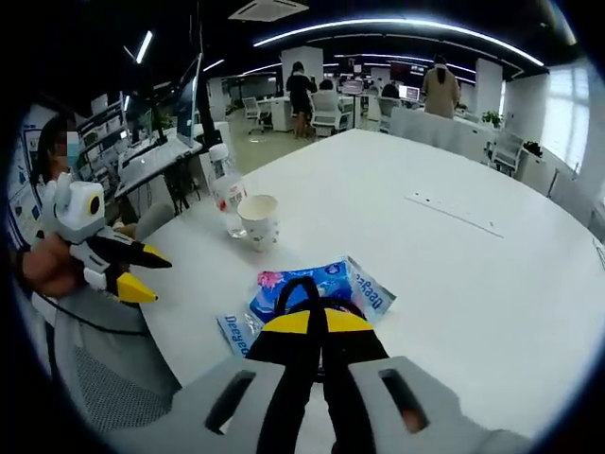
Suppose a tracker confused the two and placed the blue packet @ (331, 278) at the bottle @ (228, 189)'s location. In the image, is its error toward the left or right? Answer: Left
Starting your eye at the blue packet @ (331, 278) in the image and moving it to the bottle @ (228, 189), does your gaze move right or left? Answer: Left
